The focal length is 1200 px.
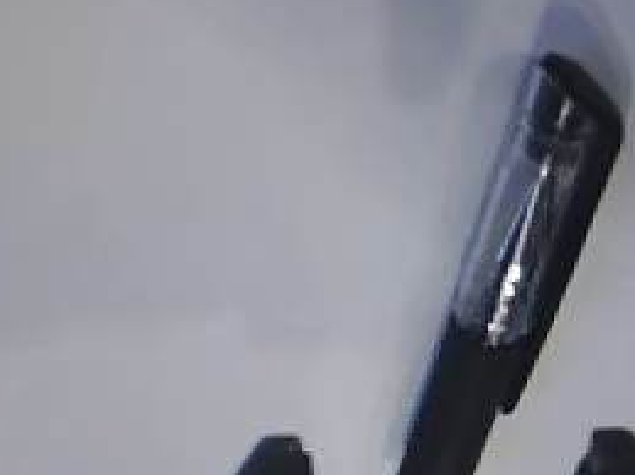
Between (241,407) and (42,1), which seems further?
(241,407)

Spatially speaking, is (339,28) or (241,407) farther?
(241,407)

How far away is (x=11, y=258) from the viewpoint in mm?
171

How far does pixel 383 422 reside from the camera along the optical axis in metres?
0.173

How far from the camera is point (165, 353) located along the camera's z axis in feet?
0.571

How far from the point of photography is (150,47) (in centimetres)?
15.2

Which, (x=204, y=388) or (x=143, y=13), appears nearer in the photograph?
(x=143, y=13)

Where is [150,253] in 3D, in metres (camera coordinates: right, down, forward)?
(-0.022, 0.002, 0.166)

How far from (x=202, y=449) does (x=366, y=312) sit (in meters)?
0.036

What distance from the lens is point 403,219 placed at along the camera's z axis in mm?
156

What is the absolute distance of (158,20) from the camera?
0.491ft

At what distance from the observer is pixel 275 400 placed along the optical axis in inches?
6.87

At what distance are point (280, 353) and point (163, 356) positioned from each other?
1.7 cm

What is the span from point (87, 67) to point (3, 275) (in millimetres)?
35

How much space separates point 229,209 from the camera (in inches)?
6.32

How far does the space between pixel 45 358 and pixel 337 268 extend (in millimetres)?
47

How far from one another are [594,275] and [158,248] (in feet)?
0.192

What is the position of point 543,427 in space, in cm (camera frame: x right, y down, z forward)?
(3.2, 2.7, 16.8)

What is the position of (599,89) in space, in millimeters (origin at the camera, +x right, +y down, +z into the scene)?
(33, -18, 140)

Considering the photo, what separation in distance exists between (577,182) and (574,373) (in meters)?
0.033

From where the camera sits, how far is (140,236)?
165mm
